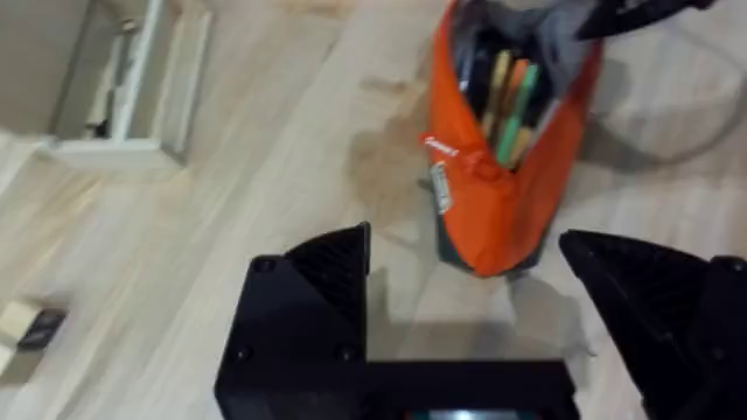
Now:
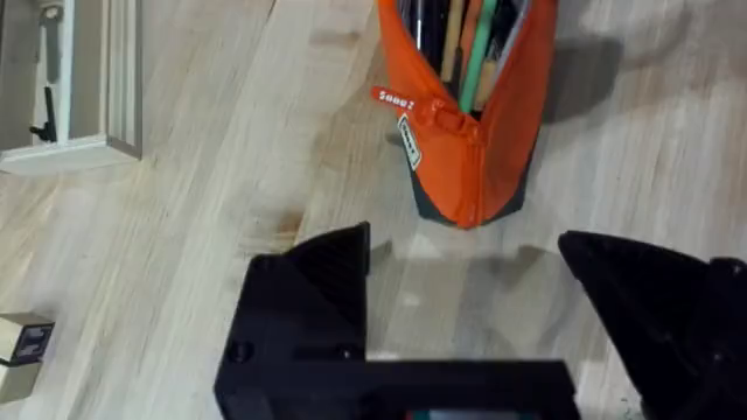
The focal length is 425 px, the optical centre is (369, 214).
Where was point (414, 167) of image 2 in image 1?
[443, 211]
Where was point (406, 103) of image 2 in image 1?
[451, 150]
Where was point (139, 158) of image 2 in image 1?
[183, 166]
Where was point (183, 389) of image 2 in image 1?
[184, 395]
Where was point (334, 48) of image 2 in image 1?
[380, 95]
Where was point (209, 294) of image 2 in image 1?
[226, 304]
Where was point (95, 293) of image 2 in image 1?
[114, 287]
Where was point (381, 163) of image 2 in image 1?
[409, 205]
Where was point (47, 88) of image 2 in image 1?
[110, 91]
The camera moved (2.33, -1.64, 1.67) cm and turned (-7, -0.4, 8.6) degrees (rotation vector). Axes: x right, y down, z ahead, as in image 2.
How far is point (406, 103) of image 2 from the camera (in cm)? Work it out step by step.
Same point in image 1: (451, 150)
Lens distortion: small
With the camera's turn undone = (451, 150) rotated by (7, 0.4, -8.6) degrees = (442, 83)
Parallax in x = 442 − 406 = 36 px
Pixels from centre = 442 − 369 = 73 px
Depth = (focal length × move right − pixels from centre × move ahead) ÷ parallax = (425 × 2.33 − 73 × 1.67) ÷ 36 = (990.25 − 121.91) ÷ 36 = 868.34 ÷ 36 = 24.1 cm
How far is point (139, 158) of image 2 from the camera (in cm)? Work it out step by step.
Same point in image 1: (183, 166)
Lens distortion: small
With the camera's turn undone = (183, 166) rotated by (7, 0.4, -8.6) degrees = (174, 142)
Parallax in x = 174 − 139 = 35 px
Pixels from centre = 174 − 369 = -195 px
Depth = (focal length × move right − pixels from centre × move ahead) ÷ parallax = (425 × 2.33 − (-195) × 1.67) ÷ 35 = (990.25 − (-325.65)) ÷ 35 = 1315.9 ÷ 35 = 37.6 cm
